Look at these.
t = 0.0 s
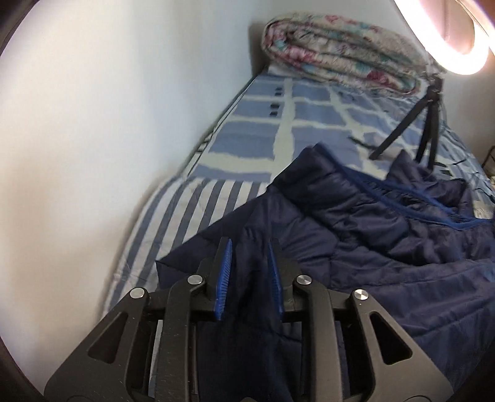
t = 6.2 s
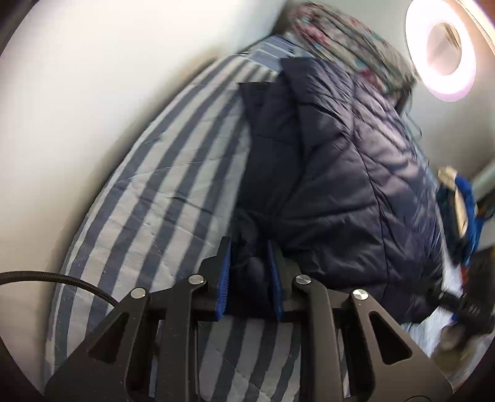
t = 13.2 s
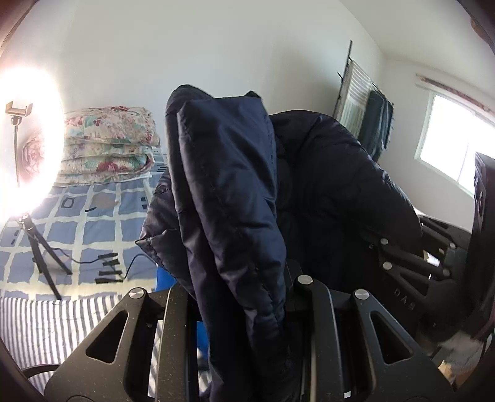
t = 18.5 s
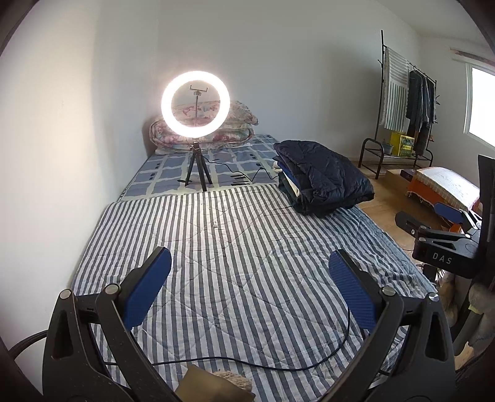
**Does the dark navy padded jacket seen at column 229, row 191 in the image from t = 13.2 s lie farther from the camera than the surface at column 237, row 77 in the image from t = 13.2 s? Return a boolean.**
False

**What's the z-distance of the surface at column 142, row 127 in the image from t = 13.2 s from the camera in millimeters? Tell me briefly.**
Roughly 726mm from the viewpoint.

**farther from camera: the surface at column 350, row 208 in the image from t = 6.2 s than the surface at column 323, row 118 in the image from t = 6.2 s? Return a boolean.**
False

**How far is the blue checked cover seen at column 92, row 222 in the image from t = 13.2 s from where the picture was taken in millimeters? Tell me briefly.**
508mm.

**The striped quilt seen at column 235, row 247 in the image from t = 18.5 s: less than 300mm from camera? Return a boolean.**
False

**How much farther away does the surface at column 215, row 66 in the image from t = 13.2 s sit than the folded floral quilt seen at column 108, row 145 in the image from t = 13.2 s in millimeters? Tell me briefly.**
Around 472mm, I think.

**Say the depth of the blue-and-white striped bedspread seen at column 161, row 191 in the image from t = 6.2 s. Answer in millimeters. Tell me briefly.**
Depth: 123mm.

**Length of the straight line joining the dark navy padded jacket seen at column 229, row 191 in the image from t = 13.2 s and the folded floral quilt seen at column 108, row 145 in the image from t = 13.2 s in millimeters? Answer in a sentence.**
It comes to 864mm.

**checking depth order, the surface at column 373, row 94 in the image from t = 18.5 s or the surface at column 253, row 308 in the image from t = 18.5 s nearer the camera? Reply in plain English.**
The surface at column 253, row 308 in the image from t = 18.5 s, it seems.

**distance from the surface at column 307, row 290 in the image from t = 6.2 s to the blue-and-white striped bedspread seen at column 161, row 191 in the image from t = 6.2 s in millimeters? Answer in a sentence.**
It's about 108mm.

